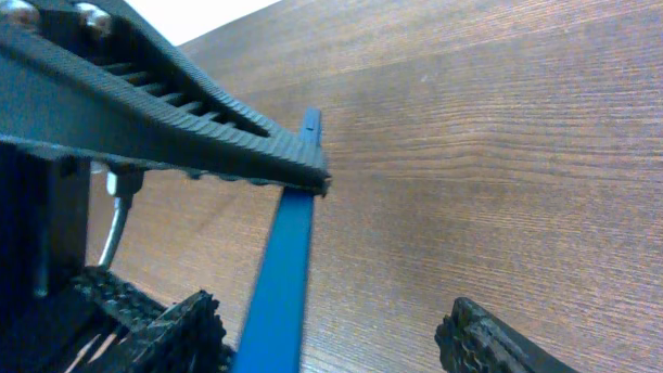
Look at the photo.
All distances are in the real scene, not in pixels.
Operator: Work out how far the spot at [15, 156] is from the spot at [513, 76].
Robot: Around 26.3 cm.
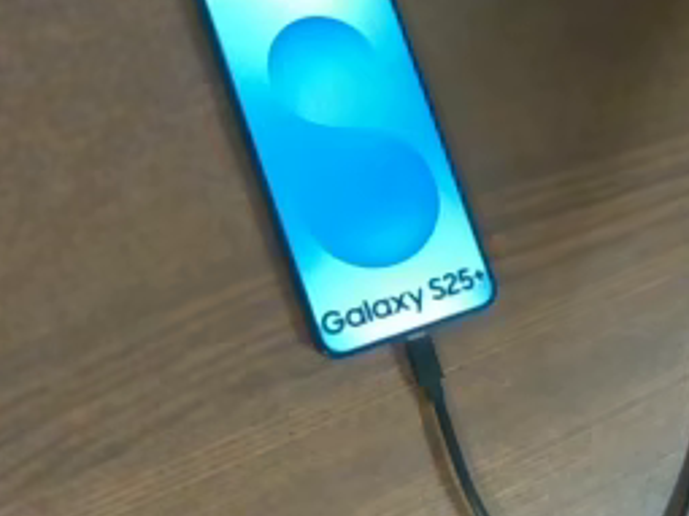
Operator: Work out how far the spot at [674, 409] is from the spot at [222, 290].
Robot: Around 19.7 cm.
